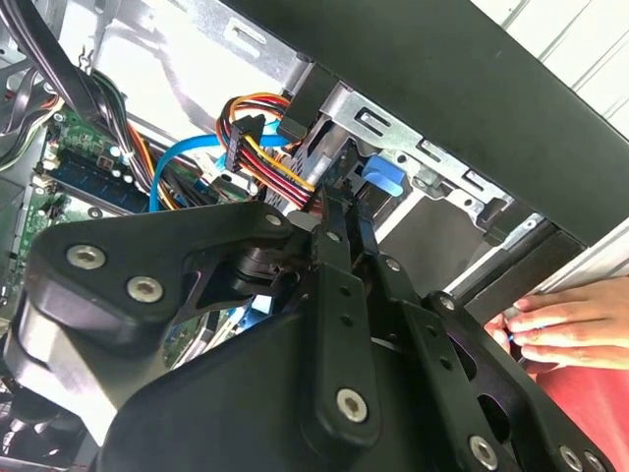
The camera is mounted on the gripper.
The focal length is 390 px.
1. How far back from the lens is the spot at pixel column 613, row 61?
About 27.9 cm.
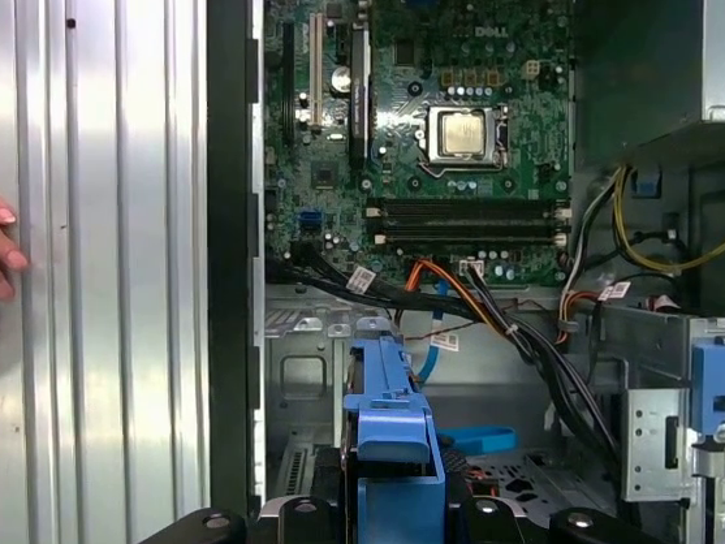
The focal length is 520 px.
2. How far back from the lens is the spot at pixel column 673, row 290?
About 41.9 cm.
